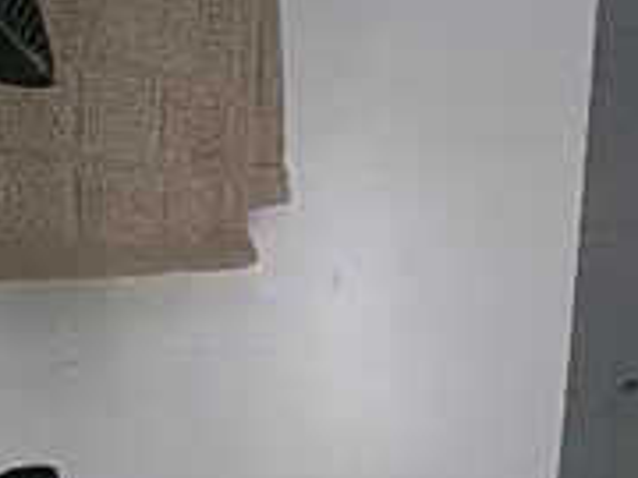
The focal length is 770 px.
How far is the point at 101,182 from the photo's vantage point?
0.822 ft

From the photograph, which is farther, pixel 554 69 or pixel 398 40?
pixel 554 69

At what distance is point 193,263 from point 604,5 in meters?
1.572

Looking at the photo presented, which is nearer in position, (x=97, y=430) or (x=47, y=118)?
(x=47, y=118)

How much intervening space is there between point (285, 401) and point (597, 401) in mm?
1656

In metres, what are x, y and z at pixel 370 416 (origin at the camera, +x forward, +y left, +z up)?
(0.341, -0.023, -0.079)

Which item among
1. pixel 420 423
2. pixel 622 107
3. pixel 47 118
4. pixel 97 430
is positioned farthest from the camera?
pixel 622 107

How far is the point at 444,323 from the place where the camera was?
35.8 cm

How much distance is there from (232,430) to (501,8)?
0.728ft

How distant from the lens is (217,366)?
0.972 feet

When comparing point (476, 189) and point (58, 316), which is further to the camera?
point (476, 189)

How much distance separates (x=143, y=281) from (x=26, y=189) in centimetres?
5.5

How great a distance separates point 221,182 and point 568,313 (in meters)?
0.222

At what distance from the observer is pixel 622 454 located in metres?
1.883

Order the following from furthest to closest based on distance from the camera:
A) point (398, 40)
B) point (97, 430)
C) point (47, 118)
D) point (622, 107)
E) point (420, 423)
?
point (622, 107)
point (420, 423)
point (398, 40)
point (97, 430)
point (47, 118)

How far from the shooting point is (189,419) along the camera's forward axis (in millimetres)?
293

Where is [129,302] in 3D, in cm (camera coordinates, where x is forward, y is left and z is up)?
(27.4, 6.6, -2.3)

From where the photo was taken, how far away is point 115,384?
0.275 metres

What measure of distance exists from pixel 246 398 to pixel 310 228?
0.072 metres

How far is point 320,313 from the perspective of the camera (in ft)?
1.048

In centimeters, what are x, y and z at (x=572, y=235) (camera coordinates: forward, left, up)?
(40.1, -13.4, 0.2)

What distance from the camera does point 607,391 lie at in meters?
1.810

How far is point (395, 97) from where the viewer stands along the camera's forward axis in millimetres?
326
